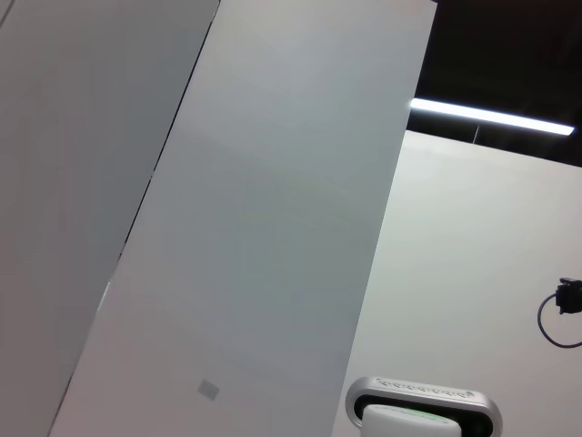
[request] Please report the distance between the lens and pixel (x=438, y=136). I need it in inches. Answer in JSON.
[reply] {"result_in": 162.0}
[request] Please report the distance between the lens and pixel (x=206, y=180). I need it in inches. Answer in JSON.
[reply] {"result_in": 36.2}
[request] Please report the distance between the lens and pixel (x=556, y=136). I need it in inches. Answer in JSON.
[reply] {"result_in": 162.1}
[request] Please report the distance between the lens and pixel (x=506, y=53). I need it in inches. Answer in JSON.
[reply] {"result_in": 138.9}
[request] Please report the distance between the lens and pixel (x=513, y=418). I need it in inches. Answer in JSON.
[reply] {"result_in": 105.3}
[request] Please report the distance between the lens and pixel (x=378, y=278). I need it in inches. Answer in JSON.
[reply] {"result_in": 109.8}
